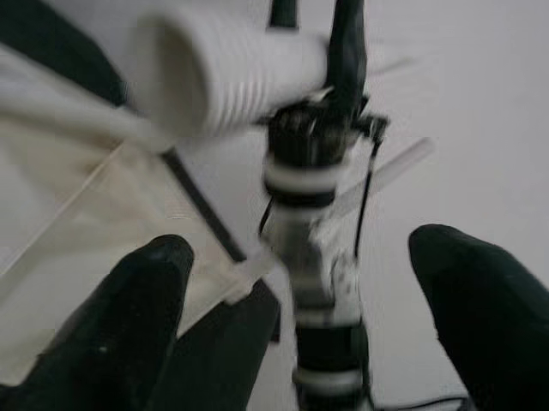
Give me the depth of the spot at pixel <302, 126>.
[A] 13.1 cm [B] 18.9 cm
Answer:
[B] 18.9 cm
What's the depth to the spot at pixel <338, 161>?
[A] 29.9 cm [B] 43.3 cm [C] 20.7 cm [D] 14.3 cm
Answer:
[C] 20.7 cm
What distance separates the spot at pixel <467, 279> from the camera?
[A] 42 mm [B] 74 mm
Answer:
[B] 74 mm
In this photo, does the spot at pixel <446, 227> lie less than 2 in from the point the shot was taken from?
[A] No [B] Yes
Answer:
[A] No
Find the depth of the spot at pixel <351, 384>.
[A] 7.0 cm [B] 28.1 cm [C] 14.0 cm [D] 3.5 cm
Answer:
[B] 28.1 cm
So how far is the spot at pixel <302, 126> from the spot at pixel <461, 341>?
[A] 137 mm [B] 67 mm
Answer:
[A] 137 mm
